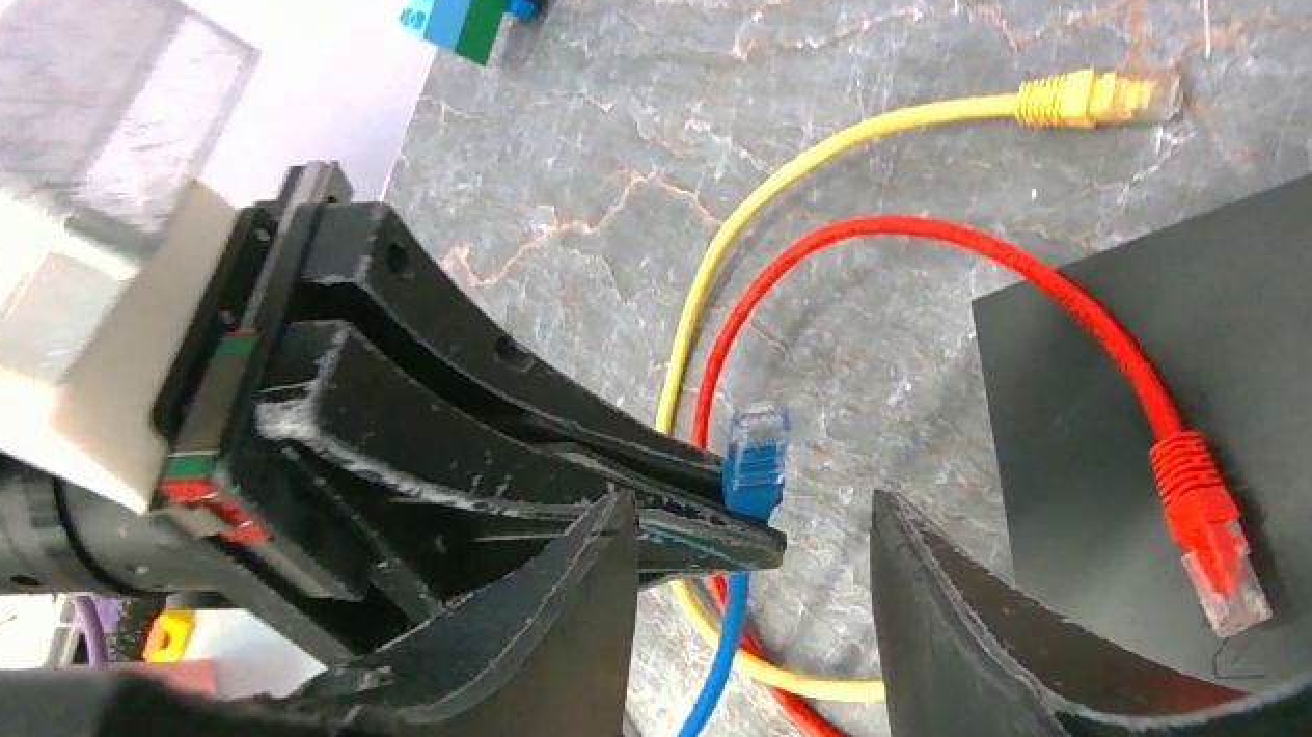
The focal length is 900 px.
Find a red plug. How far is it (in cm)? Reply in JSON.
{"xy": [1203, 517], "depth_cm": 18.7}
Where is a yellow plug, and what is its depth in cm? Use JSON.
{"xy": [1086, 98], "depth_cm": 24.6}
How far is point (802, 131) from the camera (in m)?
0.341
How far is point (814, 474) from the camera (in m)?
0.314
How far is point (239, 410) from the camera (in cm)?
14.1
